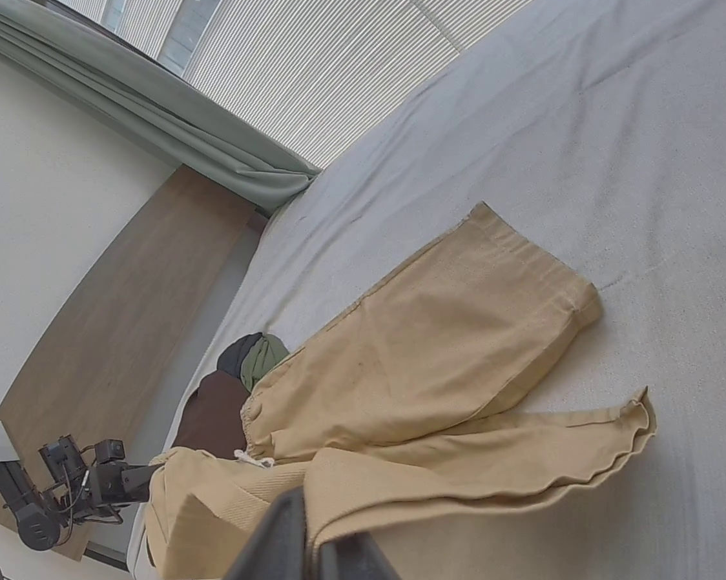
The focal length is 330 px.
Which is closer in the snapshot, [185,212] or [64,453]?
[64,453]

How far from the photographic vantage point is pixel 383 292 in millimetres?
451

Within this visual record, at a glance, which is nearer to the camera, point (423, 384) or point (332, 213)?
point (423, 384)

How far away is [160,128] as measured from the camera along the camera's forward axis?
1.088 meters

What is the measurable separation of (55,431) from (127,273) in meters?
0.562

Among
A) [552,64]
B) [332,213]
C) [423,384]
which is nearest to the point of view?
[423,384]

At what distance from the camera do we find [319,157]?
139.0cm

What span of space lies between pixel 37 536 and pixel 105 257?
0.940 metres

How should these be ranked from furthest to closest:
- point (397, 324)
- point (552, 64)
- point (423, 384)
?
point (552, 64), point (397, 324), point (423, 384)

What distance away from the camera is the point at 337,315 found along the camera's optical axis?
0.524 metres

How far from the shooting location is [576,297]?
0.737 ft

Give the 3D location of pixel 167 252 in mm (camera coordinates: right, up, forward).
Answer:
(-711, 149, 1096)

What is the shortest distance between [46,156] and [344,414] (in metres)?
1.434

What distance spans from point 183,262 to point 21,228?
597mm

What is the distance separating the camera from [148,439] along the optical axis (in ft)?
2.625

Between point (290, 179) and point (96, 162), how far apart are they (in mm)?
794

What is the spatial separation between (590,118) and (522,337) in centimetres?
30.7

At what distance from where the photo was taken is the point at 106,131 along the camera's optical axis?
1086mm

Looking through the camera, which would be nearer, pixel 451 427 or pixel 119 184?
pixel 451 427

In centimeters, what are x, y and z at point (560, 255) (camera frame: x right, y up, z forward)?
(17.9, 3.3, 28.7)

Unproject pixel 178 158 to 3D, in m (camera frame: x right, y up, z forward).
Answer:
(-0.712, 0.539, 1.158)

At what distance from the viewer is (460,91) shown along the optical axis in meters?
0.705

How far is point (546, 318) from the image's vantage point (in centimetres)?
23.7
